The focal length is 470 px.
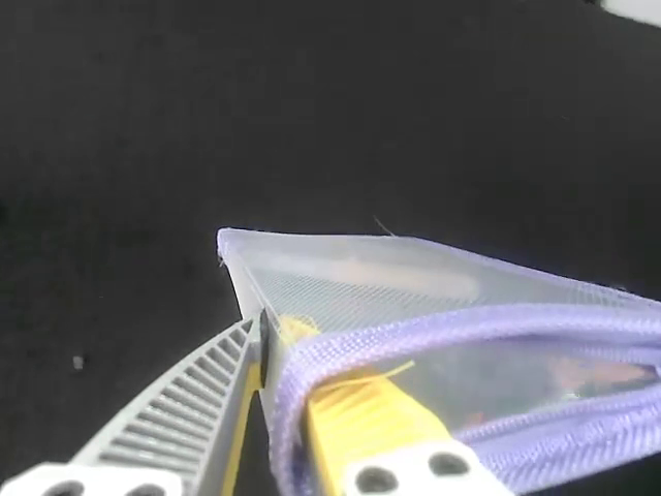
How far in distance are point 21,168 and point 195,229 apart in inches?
5.12

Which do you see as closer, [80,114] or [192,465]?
[192,465]

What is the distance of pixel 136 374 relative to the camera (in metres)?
0.301

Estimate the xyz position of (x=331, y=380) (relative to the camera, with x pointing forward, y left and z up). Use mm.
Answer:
(103, 0, -29)

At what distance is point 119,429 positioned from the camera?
8.6cm

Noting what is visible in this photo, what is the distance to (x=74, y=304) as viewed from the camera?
311mm

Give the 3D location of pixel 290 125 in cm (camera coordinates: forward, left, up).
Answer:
(35.5, 3.1, 9.5)

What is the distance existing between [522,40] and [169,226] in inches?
12.48

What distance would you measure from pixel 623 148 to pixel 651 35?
110 mm

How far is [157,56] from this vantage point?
14.09 inches

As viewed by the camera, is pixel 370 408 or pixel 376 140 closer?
pixel 370 408

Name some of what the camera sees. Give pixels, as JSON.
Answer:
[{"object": "pouch", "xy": [413, 300]}]

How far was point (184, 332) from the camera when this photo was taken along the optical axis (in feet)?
1.014

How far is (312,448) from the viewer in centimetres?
9.3

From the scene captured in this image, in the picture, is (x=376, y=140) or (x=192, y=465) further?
(x=376, y=140)

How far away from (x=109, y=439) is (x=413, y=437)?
0.178 ft

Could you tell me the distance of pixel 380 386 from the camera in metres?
0.102

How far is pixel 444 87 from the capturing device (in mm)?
374
